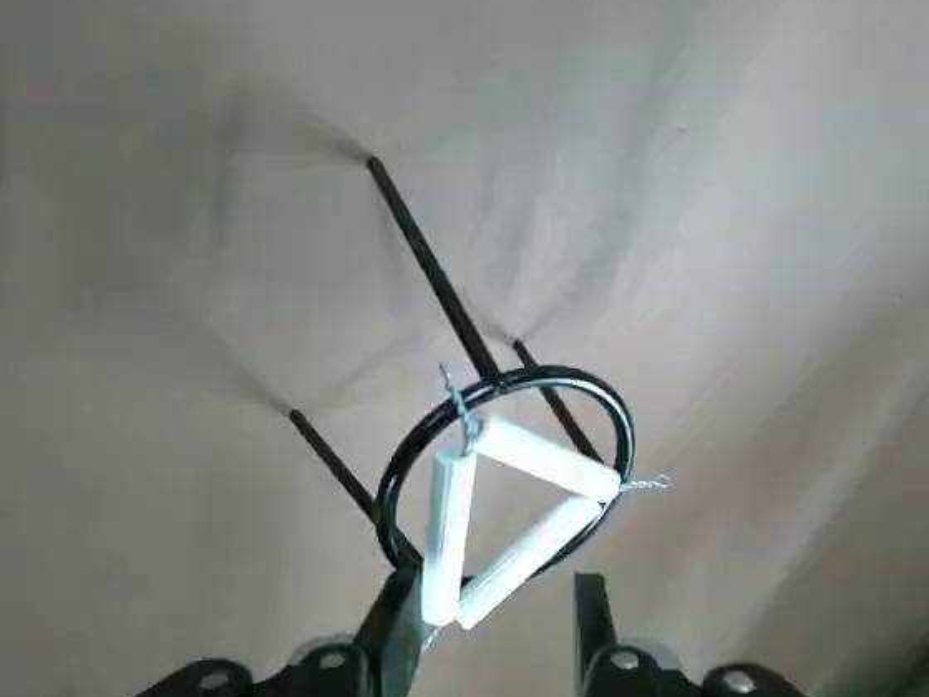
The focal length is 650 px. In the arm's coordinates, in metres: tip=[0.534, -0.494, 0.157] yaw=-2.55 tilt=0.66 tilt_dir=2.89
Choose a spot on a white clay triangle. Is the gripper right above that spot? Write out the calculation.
White clay triangle: at (533, 460)
Spot straight below the gripper: (348, 331)
Error right in the picture ≈ 0.021 m
Error up in the picture ≈ 0.019 m (as if seen from straight overhead; perspective puts the point's pixel below the landing spot)
Picture right, in the arm's axes = (cos(yaw), sin(yaw)) = (cos(-2.55), sin(-2.55)) = (-0.830, -0.558)
Picture up, in the arm's axes = (-sin(yaw), cos(yaw)) = (0.558, -0.830)
Move = error right × picture right + error up × picture up = 0.021 × (-0.830, -0.558) + 0.019 × (0.558, -0.830) = (-0.007, -0.027) m
Target = tip + move = (0.534, -0.494) + (-0.007, -0.027) = (0.527, -0.521) m
Distance to move = √((-0.007)² + (-0.027)²) = 0.028 m
Lined up (within 0.02 m)? 0.028 ≥ 0.02, so no
